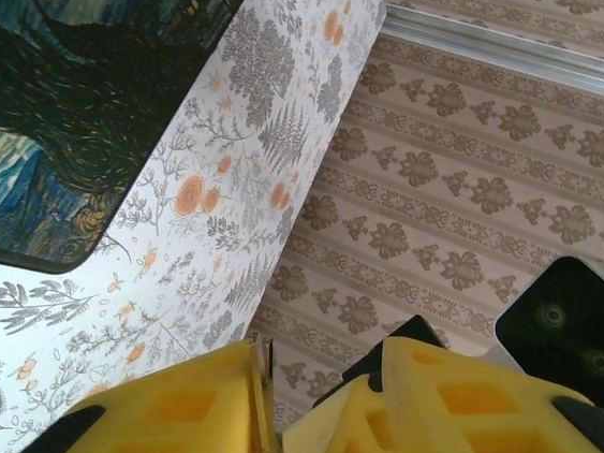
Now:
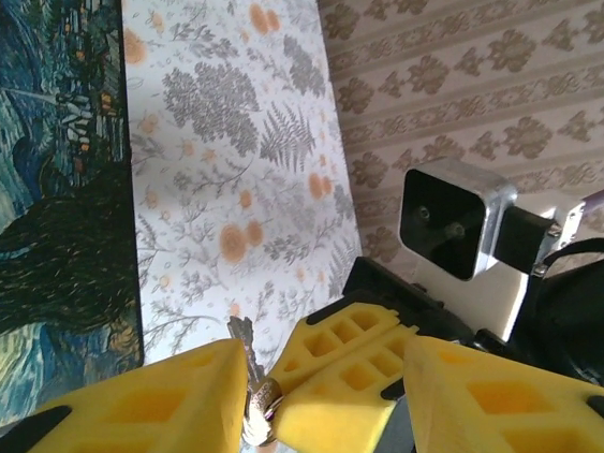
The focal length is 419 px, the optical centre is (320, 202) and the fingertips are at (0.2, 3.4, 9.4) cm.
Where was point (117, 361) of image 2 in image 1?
[70, 238]
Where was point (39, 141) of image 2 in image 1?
out of view
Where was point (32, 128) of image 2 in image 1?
out of view
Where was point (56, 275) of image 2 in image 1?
[86, 108]
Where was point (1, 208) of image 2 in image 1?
[93, 1]
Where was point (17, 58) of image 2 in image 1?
out of view
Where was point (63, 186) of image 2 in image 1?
[152, 29]
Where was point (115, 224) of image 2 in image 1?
[161, 103]
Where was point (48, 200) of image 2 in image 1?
[133, 30]
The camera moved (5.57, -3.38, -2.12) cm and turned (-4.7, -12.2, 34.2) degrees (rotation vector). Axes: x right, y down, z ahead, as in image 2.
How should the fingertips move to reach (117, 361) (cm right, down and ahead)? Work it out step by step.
In image 1: (70, 238)
Lens distortion: small
With the camera's turn undone = (70, 238) rotated by (4.7, 12.2, -34.2) degrees = (223, 300)
Shift in x = 223 - 117 = 106 px
Pixels from centre = 223 - 320 = -97 px
Depth = (focal length · move right - pixels from centre · move ahead) / shift = (419 · 5.57 - (-97) · (-2.12)) / 106 = (2333.83 - 205.64) / 106 = 2128.19 / 106 = 20.1 cm
Right of the camera ≈ -9.8 cm
Down from the camera ≈ 7.7 cm
From the fingertips = (right, down, depth) - fingertips = (-9.8, 7.7, 20.1) - (0.2, 3.4, 9.4) = (-10.0, 4.3, 10.7) cm
Would the fingertips close on that exact spot? no
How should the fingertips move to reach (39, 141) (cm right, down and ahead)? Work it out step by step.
In image 1: out of view, so can't triangulate
Estimated depth ≈ 18.3 cm
Right of the camera = (x - centre x) · depth / focal length = (39 - 320) · 18.3 / 419 = -12.3 cm
Down from the camera = (y - centre y) · depth / focal length = (141 - 202) · 18.3 / 419 = -2.7 cm
From the fingertips = (right, down, depth) - fingertips = (-12.3, -2.7, 18.3) - (0.2, 3.4, 9.4) = (-12.5, -6.1, 8.9) cm
Would the fingertips close on that exact spot? no
